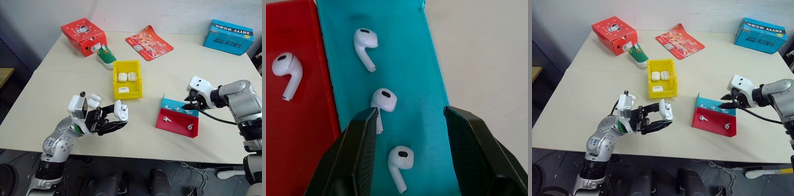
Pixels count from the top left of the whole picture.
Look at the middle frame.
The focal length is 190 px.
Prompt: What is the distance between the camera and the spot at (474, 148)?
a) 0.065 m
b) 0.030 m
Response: a

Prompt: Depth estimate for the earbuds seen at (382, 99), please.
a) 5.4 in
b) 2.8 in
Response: a

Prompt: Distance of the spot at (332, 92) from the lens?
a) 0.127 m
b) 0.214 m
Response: a

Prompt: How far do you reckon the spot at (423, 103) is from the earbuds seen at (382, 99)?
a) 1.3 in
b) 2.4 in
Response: a

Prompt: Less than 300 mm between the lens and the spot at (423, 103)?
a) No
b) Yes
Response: b

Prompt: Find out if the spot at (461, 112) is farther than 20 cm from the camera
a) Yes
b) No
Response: b

